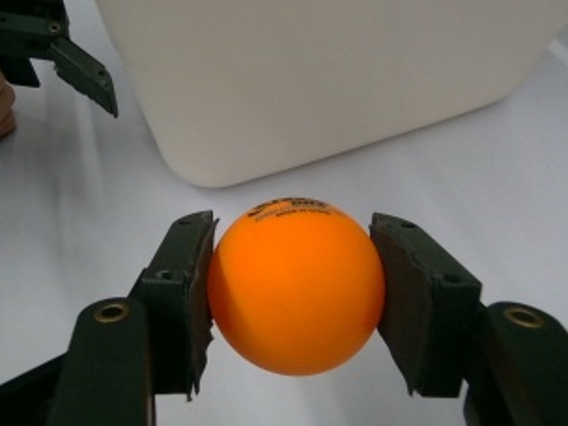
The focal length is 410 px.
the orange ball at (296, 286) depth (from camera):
64 millimetres
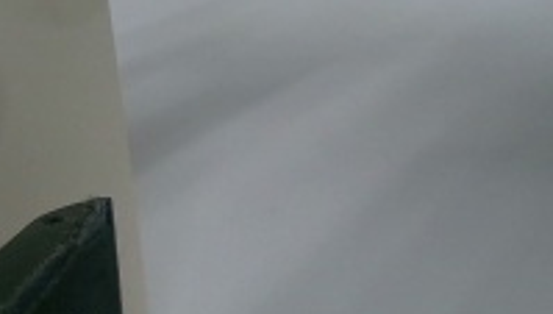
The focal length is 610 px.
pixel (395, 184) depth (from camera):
239 millimetres
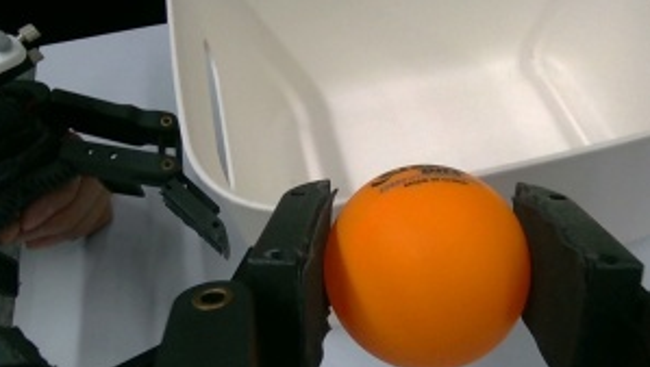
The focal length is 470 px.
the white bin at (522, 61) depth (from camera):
345 millimetres
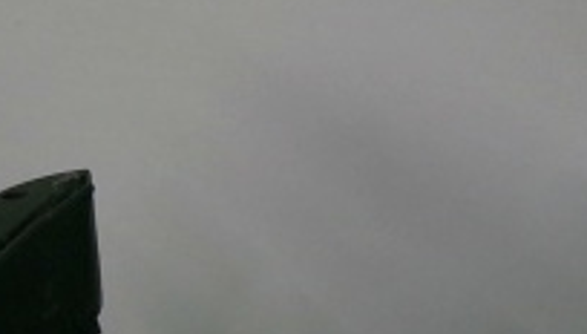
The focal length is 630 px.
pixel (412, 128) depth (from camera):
153 millimetres
